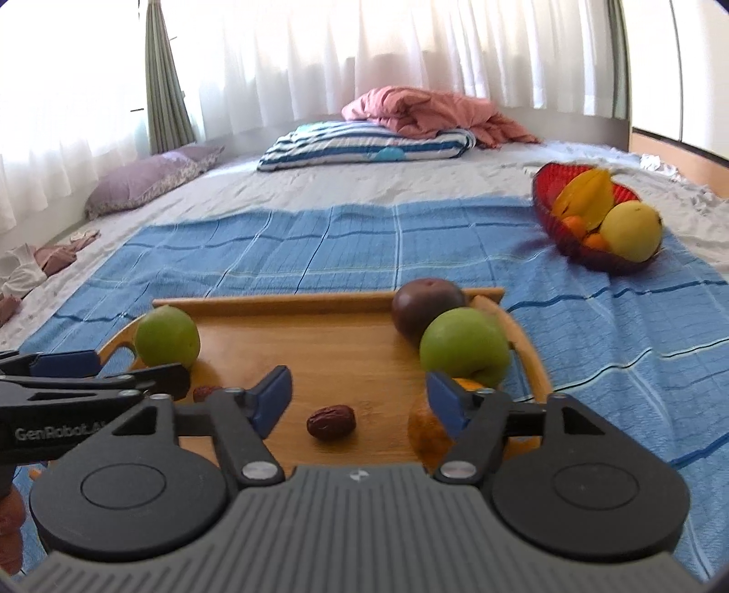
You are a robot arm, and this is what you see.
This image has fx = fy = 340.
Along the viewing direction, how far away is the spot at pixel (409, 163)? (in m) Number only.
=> 0.928
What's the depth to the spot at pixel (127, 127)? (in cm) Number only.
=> 119.6
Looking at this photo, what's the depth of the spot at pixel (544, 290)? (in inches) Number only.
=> 12.7
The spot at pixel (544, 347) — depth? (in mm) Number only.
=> 254
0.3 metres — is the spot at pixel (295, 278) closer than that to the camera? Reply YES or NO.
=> NO.
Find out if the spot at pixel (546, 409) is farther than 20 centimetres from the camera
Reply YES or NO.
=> NO.
